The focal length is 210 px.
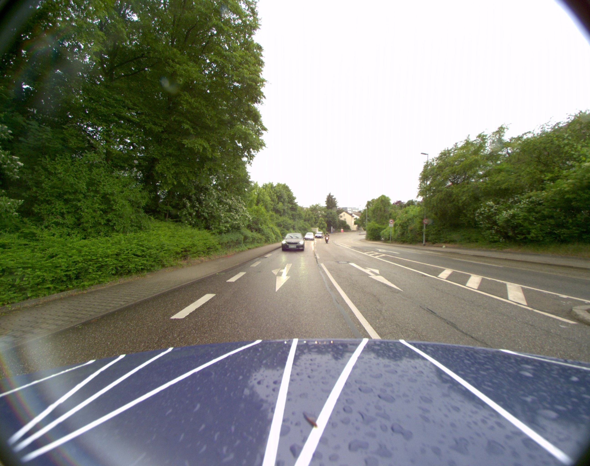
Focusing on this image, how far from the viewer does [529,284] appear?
6.83m

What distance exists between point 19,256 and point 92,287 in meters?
1.47

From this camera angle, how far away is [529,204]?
487 inches

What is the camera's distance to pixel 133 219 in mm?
7951

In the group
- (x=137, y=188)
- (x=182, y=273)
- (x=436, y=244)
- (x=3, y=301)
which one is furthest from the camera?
(x=436, y=244)

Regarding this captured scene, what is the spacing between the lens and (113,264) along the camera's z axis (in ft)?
19.5

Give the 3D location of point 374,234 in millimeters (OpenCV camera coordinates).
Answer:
(17295, -109, 45563)

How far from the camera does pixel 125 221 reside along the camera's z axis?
6.82m

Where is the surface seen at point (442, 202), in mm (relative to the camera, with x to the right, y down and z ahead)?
(12968, -2871, 18316)

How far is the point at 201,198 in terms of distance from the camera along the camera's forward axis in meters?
12.2

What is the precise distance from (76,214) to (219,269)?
15.7 feet

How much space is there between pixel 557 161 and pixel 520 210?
2.93m

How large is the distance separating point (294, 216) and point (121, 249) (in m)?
56.7

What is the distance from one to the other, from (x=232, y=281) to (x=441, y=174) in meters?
20.6

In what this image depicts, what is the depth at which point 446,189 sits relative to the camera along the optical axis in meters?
17.9

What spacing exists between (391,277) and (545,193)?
38.0 ft

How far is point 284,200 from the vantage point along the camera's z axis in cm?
5107

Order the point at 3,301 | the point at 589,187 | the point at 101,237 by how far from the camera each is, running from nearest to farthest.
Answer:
1. the point at 3,301
2. the point at 101,237
3. the point at 589,187

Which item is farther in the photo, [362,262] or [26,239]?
[362,262]

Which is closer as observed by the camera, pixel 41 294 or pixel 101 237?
pixel 41 294

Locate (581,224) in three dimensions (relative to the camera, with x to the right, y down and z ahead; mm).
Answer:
(15785, -574, 11467)

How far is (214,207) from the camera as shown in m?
12.9

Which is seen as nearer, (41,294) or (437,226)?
(41,294)
